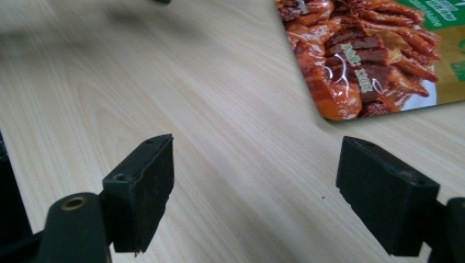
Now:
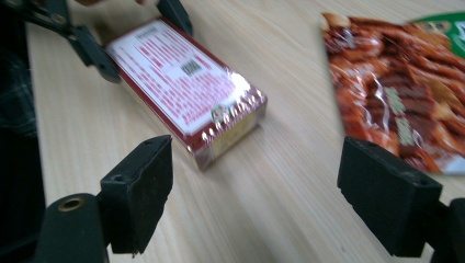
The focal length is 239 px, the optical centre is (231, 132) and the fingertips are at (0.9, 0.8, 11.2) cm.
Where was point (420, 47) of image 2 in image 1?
[368, 2]
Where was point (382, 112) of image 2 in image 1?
[341, 67]
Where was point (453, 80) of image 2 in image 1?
[401, 27]
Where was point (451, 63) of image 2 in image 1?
[396, 11]
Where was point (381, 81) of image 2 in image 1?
[336, 39]
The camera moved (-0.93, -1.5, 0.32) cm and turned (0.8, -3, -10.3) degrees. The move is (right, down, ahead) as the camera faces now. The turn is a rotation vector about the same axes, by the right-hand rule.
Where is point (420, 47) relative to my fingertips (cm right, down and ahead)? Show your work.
Match in image 1: (368, 2)
Lens distortion: small
Corrected for the turn = (368, 2) rotated by (-0.8, 3, 10.3) degrees = (406, 30)
Disparity in y = 30 - 47 = -17 px
Pixels from centre = 30 - 132 = -102 px
Depth = (focal length * move down - pixels from centre * move ahead) / disparity = (239 * (-1.5) - (-102) * 0.32) / (-17) = (-358.5 - (-32.64)) / (-17) = -325.86 / (-17) = 19.2 cm
Right of the camera: about 15.4 cm
Down from the camera: about -6.9 cm
From the fingertips = (right, down, depth) - fingertips = (15.4, -6.9, 19.2) - (0.9, 0.8, 11.2) = (14.5, -7.7, 8.0) cm
Between the fingers? no
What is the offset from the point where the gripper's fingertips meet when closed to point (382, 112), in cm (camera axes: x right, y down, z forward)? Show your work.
Match in image 1: (341, 67)
Lens distortion: small
Corrected for the turn = (341, 67) rotated by (-0.8, 3, 10.3) degrees = (366, 91)
Disparity in y = 91 - 112 = -21 px
Pixels from centre = 91 - 132 = -41 px
Depth = (focal length * move down - pixels from centre * move ahead) / disparity = (239 * (-1.5) - (-41) * 0.32) / (-21) = (-358.5 - (-13.12)) / (-21) = -345.38 / (-21) = 16.4 cm
Right of the camera = (x - centre x) * depth / focal length = (382 - 231) * 16.4 / 239 = 10.4 cm
Down from the camera = (y - centre y) * depth / focal length = (112 - 132) * 16.4 / 239 = -1.4 cm
From the fingertips = (right, down, depth) - fingertips = (10.4, -1.4, 16.4) - (0.9, 0.8, 11.2) = (9.5, -2.2, 5.2) cm
Between the fingers? no
